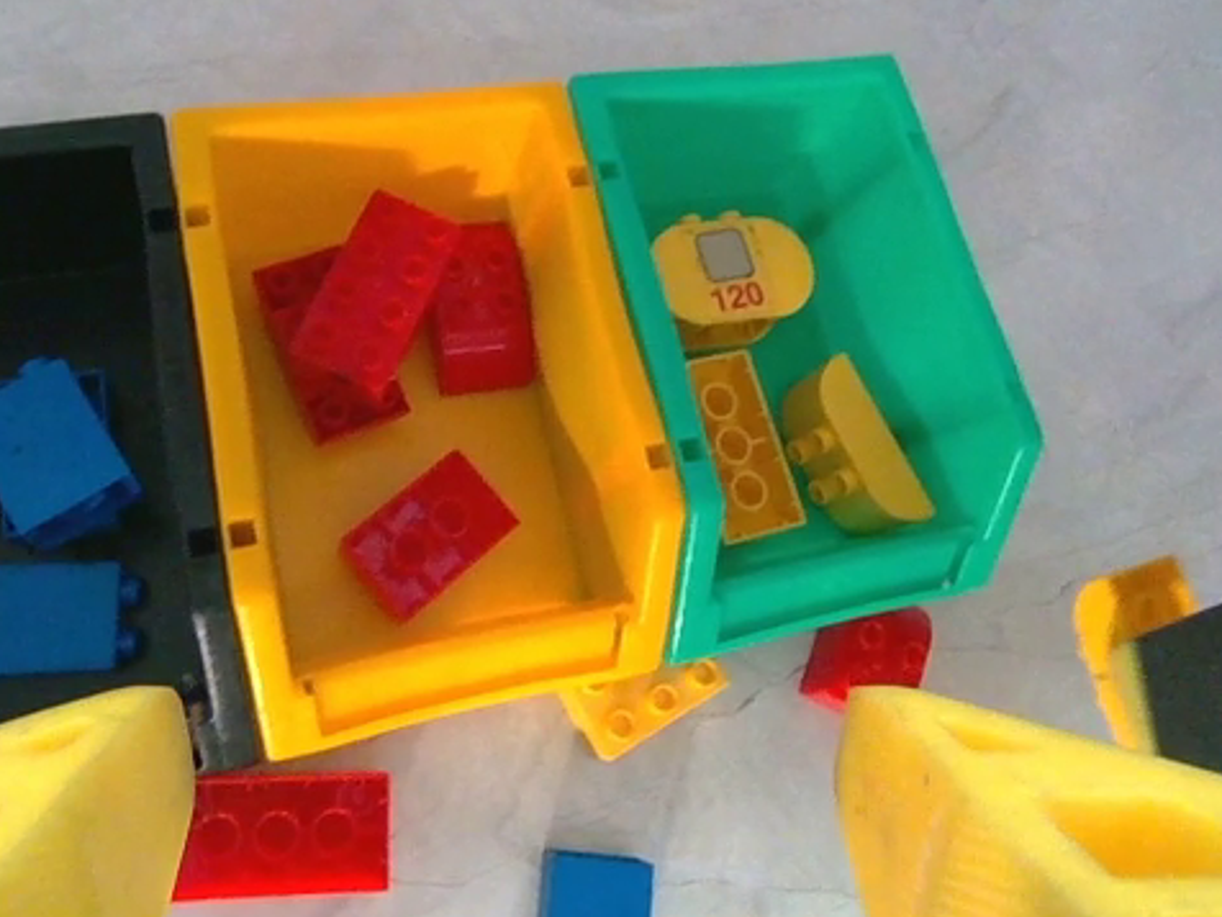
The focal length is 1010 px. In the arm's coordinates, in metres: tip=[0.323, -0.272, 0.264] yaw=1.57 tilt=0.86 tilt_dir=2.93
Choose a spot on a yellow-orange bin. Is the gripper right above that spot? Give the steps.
Yellow-orange bin: pixel (386, 681)
Where the gripper would land: (337, 757)
Error right in the picture: about 0.011 m
Error up in the picture: about 0.020 m
Picture right, in the arm's axes = (cos(yaw), sin(yaw)) = (cos(1.57), sin(1.57)) = (0.001, 1.000)
Picture up, in the arm's axes = (-sin(yaw), cos(yaw)) = (-1.000, 0.001)
Move = error right * picture right + error up * picture up = 0.011 * (0.001, 1.000) + 0.020 * (-1.000, 0.001) = (-0.020, 0.011) m
Goal = tip + move = (0.323, -0.272) + (-0.020, 0.011) = (0.303, -0.261) m
Length of the move = sqrt((-0.020)^2 + 0.011^2) = 0.023 m
Lined up (within 0.02 m)? 0.023 >= 0.02, so no
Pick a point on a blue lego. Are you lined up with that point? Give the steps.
Blue lego: pixel (591, 897)
Where the gripper would land: (337, 757)
Error right in the picture: about 0.077 m
Error up in the picture: about -0.039 m
Picture right, in the arm's axes = (cos(yaw), sin(yaw)) = (cos(1.57), sin(1.57)) = (0.001, 1.000)
Picture up, in the arm's axes = (-sin(yaw), cos(yaw)) = (-1.000, 0.001)
Move = error right * picture right + error up * picture up = 0.077 * (0.001, 1.000) + (-0.039) * (-1.000, 0.001) = (0.039, 0.077) m
Goal = tip + move = (0.323, -0.272) + (0.039, 0.077) = (0.362, -0.195) m
Length of the move = sqrt(0.039^2 + 0.077^2) = 0.086 m
Lined up (within 0.02 m)? 0.086 >= 0.02, so no
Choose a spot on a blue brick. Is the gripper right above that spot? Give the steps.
Blue brick: pixel (62, 481)
Where the gripper would land: (337, 757)
Error right in the picture: about -0.079 m
Error up in the picture: about 0.069 m
Picture right, in the arm's axes = (cos(yaw), sin(yaw)) = (cos(1.57), sin(1.57)) = (0.001, 1.000)
Picture up, in the arm's axes = (-sin(yaw), cos(yaw)) = (-1.000, 0.001)
Move = error right * picture right + error up * picture up = -0.079 * (0.001, 1.000) + 0.069 * (-1.000, 0.001) = (-0.069, -0.079) m
Goal = tip + move = (0.323, -0.272) + (-0.069, -0.079) = (0.254, -0.351) m
Length of the move = sqrt((-0.069)^2 + (-0.079)^2) = 0.105 m
Lined up (within 0.02 m)? 0.105 >= 0.02, so no
